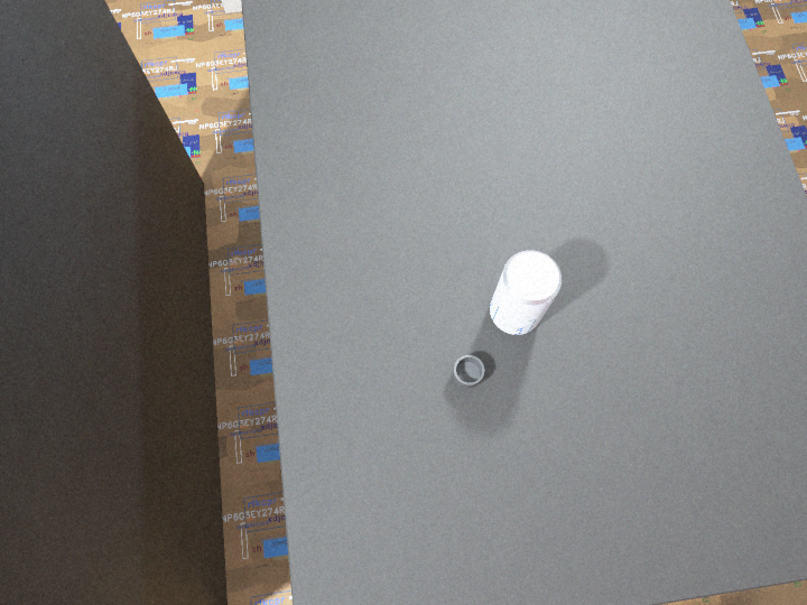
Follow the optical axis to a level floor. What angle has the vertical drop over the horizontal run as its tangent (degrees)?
70
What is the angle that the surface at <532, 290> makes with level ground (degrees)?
0
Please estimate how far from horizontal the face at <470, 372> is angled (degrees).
0
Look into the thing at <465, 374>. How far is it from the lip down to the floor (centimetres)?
1.8
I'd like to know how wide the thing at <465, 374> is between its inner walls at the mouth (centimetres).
3.1
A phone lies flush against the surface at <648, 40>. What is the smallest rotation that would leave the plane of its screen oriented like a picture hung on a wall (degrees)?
90
